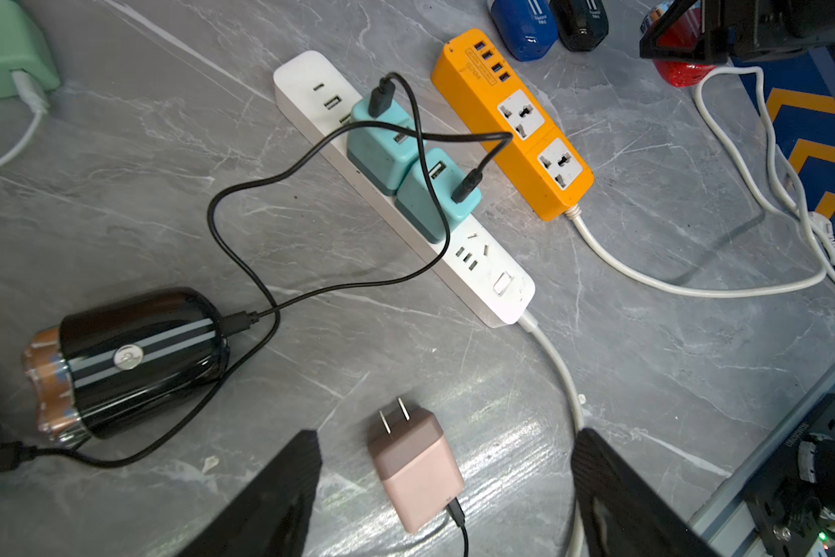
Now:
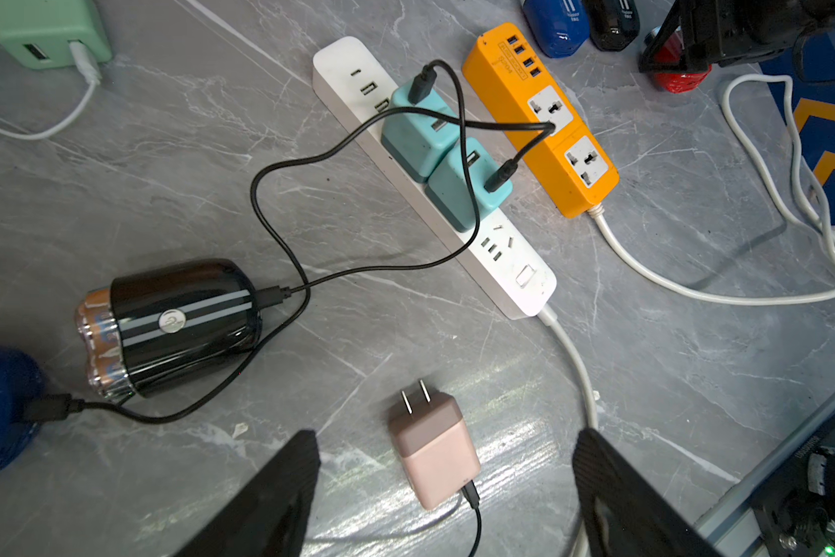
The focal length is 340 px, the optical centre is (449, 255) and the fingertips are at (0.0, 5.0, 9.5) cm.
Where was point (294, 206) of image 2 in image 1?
[261, 226]
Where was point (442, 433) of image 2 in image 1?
[423, 452]
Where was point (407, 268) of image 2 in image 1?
[382, 284]
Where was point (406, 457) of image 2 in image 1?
[386, 480]
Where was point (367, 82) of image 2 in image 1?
[331, 96]
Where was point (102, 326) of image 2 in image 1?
[53, 368]
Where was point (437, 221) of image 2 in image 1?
[410, 233]
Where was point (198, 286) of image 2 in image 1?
[157, 317]
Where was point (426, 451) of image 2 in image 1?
[406, 471]
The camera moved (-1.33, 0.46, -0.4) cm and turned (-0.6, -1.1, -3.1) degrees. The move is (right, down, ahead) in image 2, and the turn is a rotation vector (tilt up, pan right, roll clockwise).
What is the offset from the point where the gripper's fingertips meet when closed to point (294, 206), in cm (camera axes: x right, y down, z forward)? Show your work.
In image 1: (261, 226)
Lens distortion: small
Corrected for the turn = (261, 226) rotated by (0.6, 1.1, 3.1) degrees = (271, 213)
Disparity in x = 271 − 294 = -23 px
Pixels from centre = 271 − 449 = -178 px
Depth = (focal length × move right − pixels from centre × move ahead) / disparity = (340 × (-1.33) − (-178) × (-0.4)) / (-23) = (-452.2 − 71.2) / (-23) = -523.4 / (-23) = 22.8 cm
Right of the camera ≈ -10.3 cm
Down from the camera ≈ -3.1 cm
Offset = (right, down, depth) − fingertips = (-10.3, -3.1, 22.8) − (0.0, 5.0, 9.5) = (-10.3, -8.1, 13.3) cm
Between the fingers? no
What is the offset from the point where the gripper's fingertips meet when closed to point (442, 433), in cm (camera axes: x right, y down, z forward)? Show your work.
In image 1: (423, 452)
Lens distortion: small
Corrected for the turn = (423, 452) rotated by (0.6, 1.1, 3.1) degrees = (419, 445)
Disparity in x = 419 − 442 = -23 px
Pixels from centre = 419 − 449 = -30 px
Depth = (focal length × move right − pixels from centre × move ahead) / disparity = (340 × (-1.33) − (-30) × (-0.4)) / (-23) = (-452.2 − 12) / (-23) = -464.2 / (-23) = 20.2 cm
Right of the camera ≈ -0.4 cm
Down from the camera ≈ 10.0 cm
Offset = (right, down, depth) − fingertips = (-0.4, 10.0, 20.2) − (0.0, 5.0, 9.5) = (-0.4, 5.0, 10.7) cm
Between the fingers? no
